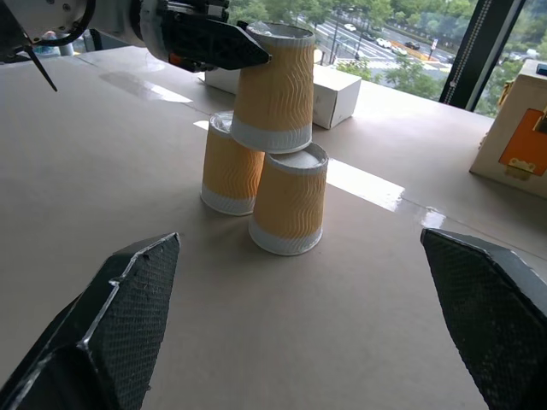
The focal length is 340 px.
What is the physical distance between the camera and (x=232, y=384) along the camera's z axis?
20.4 cm

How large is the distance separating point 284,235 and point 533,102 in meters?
0.336

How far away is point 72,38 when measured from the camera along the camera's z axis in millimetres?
288

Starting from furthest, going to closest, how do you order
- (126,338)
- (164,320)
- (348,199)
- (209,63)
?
(348,199) > (209,63) > (164,320) > (126,338)

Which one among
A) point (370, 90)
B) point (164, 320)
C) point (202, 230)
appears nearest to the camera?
point (164, 320)

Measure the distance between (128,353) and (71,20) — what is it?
312 mm

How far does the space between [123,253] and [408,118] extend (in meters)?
0.585

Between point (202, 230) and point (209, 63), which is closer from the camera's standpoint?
point (209, 63)

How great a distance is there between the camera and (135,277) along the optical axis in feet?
0.241

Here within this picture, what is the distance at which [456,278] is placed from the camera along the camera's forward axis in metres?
0.083

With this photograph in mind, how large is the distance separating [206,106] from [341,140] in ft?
0.745

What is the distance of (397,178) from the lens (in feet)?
1.338

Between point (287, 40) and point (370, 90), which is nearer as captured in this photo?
point (287, 40)

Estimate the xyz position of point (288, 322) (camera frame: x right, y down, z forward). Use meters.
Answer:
(0.013, 0.084, 0.242)

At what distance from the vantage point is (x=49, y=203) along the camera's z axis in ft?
1.075

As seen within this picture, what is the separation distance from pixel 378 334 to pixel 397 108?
1.580 feet

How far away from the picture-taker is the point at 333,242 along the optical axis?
31.2cm

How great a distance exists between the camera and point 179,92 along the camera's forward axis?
586 millimetres

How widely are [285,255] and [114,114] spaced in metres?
0.366

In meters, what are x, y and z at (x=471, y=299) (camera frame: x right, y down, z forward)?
(0.046, 0.022, 0.077)

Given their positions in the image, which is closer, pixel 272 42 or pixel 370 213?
pixel 272 42

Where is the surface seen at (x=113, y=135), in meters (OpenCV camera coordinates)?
(-0.208, -0.093, 0.446)

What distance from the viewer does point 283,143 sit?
266 mm
